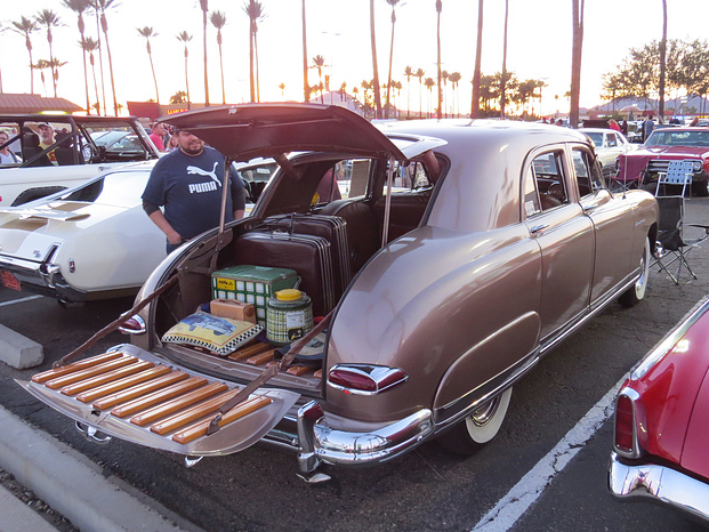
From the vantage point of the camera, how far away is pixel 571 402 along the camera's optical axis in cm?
373

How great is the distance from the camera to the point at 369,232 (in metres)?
4.26

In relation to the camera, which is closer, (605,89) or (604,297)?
(604,297)

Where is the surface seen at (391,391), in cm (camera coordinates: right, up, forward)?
(15, -51, 236)

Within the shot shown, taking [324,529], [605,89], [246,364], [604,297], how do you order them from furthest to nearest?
[605,89]
[604,297]
[246,364]
[324,529]

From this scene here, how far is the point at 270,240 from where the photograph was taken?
11.7ft

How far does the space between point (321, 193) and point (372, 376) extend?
8.16ft

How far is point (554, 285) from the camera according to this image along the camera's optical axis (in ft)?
10.9

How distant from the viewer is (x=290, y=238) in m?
3.49

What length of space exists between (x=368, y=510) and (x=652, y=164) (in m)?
12.4

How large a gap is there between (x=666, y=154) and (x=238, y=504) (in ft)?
43.2

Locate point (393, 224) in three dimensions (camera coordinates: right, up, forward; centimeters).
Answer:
(28, 30, 416)

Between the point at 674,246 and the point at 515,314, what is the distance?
406cm

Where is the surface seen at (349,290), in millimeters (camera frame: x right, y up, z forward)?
(-21, -111, 2627)

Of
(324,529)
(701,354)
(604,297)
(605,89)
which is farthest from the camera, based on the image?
(605,89)

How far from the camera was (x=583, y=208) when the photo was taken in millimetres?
3927

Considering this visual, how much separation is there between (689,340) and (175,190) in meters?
3.63

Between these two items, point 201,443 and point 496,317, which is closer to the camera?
point 201,443

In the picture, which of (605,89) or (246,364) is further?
(605,89)

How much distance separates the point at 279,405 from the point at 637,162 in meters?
12.6

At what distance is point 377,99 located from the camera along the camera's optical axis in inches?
1357

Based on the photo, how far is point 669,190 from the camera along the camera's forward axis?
531 inches

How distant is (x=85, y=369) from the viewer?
116 inches
